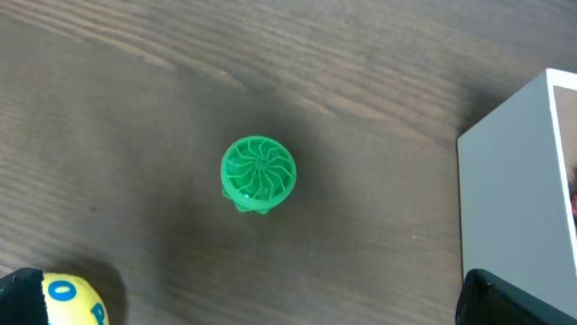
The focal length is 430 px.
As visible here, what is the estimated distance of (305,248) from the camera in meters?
0.31

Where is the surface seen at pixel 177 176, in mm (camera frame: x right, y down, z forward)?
(-80, 10, 306)

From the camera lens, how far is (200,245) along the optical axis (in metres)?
0.29

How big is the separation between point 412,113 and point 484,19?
0.499 feet

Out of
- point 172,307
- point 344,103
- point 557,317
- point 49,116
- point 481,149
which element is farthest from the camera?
point 344,103

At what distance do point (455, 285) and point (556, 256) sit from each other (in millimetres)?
91

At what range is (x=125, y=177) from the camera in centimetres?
29.7

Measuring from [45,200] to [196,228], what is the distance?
10.3 centimetres

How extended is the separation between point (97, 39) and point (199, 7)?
3.64 inches

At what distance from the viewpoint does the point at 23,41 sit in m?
0.32

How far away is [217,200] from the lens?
306 mm

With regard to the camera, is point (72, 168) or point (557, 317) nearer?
point (557, 317)

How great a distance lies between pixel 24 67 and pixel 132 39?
3.38 inches

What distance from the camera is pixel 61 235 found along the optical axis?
0.27 metres

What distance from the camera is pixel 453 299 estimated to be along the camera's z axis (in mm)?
317

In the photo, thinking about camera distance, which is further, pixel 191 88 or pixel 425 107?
pixel 425 107

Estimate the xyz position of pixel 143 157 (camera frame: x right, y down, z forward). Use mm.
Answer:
(-106, -3, 305)

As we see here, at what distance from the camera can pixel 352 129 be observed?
0.35 metres

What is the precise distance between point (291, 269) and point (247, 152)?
85 mm

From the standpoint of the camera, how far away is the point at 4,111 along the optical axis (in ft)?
0.97

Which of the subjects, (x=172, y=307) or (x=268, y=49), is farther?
(x=268, y=49)

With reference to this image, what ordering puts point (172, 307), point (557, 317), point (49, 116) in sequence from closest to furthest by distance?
point (557, 317), point (172, 307), point (49, 116)

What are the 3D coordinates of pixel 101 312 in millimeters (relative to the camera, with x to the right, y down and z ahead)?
(-99, 80, 224)
